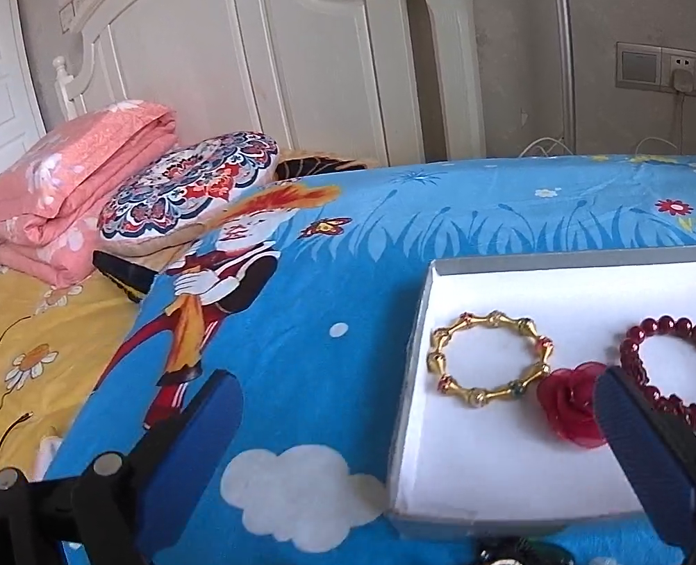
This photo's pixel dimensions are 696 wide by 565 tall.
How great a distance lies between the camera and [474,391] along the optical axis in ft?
0.692

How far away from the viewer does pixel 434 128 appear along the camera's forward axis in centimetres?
80.6

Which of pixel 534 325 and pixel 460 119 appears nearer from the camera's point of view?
pixel 534 325

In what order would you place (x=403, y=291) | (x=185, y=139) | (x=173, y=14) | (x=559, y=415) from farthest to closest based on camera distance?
(x=185, y=139) > (x=173, y=14) > (x=403, y=291) > (x=559, y=415)

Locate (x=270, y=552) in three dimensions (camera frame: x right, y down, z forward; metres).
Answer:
(-0.042, 0.129, 0.175)

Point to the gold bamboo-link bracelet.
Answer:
(493, 367)

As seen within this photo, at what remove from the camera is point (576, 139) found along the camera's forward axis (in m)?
0.712

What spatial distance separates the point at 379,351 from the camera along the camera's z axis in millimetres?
266

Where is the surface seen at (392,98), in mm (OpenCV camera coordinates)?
(80, -368, 800)

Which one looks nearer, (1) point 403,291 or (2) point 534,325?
(2) point 534,325

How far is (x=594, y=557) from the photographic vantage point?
13.2 cm

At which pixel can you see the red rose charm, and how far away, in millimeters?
(576, 409), 175 millimeters

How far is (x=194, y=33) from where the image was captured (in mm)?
912

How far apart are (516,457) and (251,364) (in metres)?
0.178

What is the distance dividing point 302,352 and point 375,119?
2.252ft

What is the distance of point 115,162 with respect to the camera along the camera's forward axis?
3.103 ft

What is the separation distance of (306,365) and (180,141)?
42.96 inches

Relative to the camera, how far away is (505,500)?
0.550ft

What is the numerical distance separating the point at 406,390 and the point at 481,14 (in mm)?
750

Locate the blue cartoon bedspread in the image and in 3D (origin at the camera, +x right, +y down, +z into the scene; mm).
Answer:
(490, 242), at (115, -32, 334)
